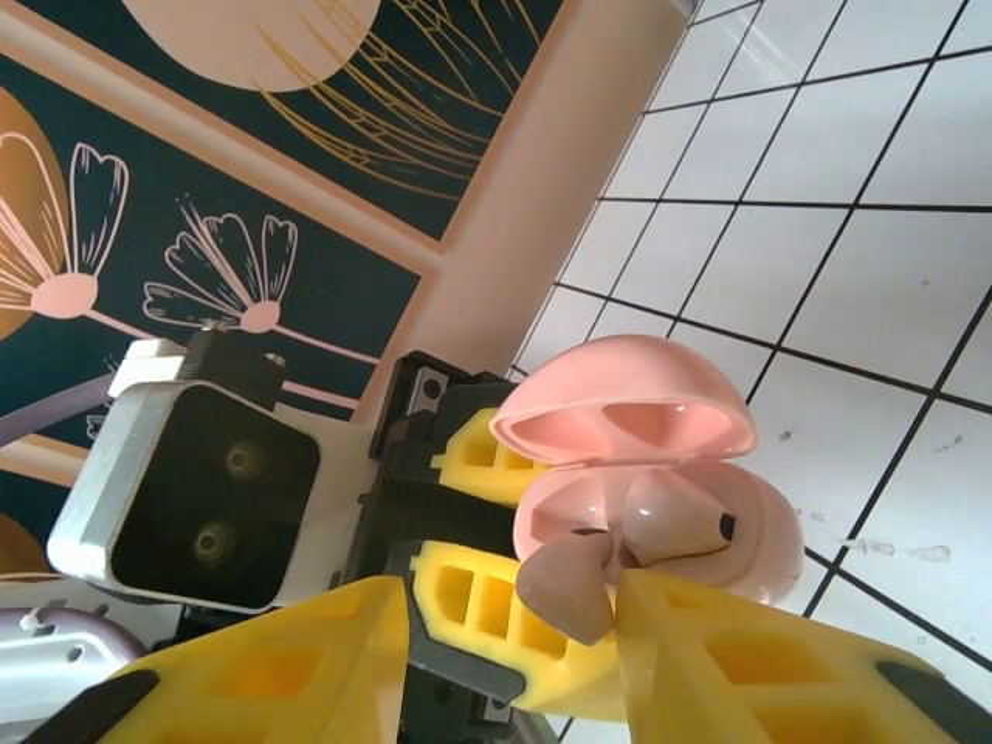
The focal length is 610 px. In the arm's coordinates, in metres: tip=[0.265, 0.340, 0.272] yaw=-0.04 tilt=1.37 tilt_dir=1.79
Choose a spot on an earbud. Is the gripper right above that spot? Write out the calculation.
Earbud: at (560, 582)
Spot straight below the gripper: (509, 604)
Gap right in the image ≈ 0.010 m
Gap up in the image ≈ 0.000 m
Image right, in the arm's axes = (cos(yaw), sin(yaw)) = (cos(-0.04), sin(-0.04)) = (0.999, -0.040)
Image up, in the arm's axes = (-sin(yaw), cos(yaw)) = (0.040, 0.999)
Move = gap right · image right + gap up · image up = 0.010 · (0.999, -0.040) + 0.000 · (0.040, 0.999) = (0.010, 0.000) m
Target = tip + move = (0.265, 0.340) + (0.010, 0.000) = (0.275, 0.340) m
Distance to move = √(0.010² + 0.000²) = 0.010 m
Lined up (within 0.02 m)? 0.010 < 0.02, so yes
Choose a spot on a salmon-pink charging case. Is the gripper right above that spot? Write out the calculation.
Salmon-pink charging case: at (631, 417)
Spot straight below the gripper: (509, 604)
Gap right in the image ≈ 0.023 m
Gap up in the image ≈ 0.026 m
Image right, in the arm's axes = (cos(yaw), sin(yaw)) = (cos(-0.04), sin(-0.04)) = (0.999, -0.040)
Image up, in the arm's axes = (-sin(yaw), cos(yaw)) = (0.040, 0.999)
Move = gap right · image right + gap up · image up = 0.023 · (0.999, -0.040) + 0.026 · (0.040, 0.999) = (0.024, 0.025) m
Target = tip + move = (0.265, 0.340) + (0.024, 0.025) = (0.289, 0.365) m
Distance to move = √(0.024² + 0.025²) = 0.035 m
Lined up (within 0.02 m)? 0.035 ≥ 0.02, so no
